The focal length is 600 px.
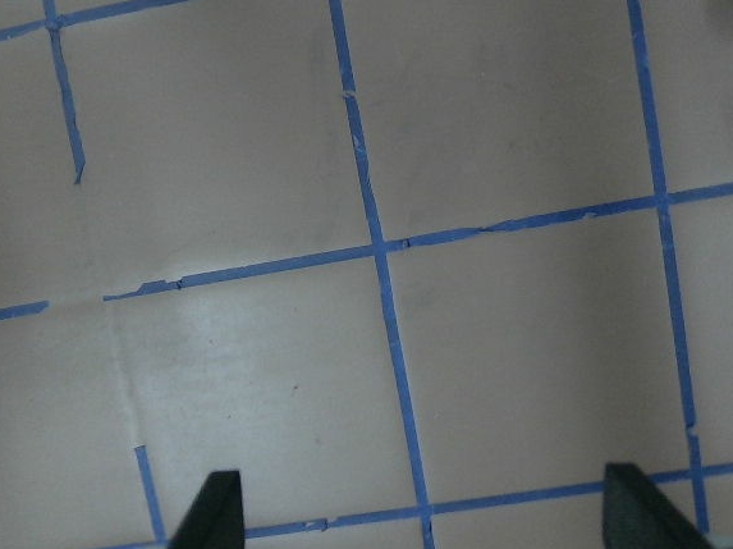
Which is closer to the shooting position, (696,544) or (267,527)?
(696,544)

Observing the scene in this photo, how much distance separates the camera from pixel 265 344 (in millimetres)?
529

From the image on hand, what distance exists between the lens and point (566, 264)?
19.68 inches

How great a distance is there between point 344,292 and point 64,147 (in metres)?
0.28

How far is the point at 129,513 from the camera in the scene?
21.99 inches

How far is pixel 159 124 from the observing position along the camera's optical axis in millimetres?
514

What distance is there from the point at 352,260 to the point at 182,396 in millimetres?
198

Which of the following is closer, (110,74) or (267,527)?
(110,74)

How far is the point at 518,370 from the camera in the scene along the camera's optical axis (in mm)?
514

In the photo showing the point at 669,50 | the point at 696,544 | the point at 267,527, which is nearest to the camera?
the point at 696,544

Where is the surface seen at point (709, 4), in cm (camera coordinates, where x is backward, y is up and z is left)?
(-46.7, 21.6, -27.5)

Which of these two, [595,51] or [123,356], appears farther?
[123,356]

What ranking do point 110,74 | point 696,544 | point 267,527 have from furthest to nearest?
point 267,527 → point 110,74 → point 696,544

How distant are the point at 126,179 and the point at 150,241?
0.06 metres

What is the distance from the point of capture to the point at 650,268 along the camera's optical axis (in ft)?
1.62

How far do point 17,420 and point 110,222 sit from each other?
0.684 ft

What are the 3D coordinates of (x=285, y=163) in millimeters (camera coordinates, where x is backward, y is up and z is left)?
(-509, 95, 69)

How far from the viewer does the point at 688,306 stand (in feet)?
1.63

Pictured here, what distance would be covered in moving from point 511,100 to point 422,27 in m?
0.09

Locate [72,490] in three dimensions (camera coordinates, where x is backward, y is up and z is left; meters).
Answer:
(-0.560, -0.202, 0.274)

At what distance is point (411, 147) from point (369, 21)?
0.11m

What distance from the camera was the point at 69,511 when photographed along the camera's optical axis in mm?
563

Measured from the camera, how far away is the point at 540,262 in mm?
501
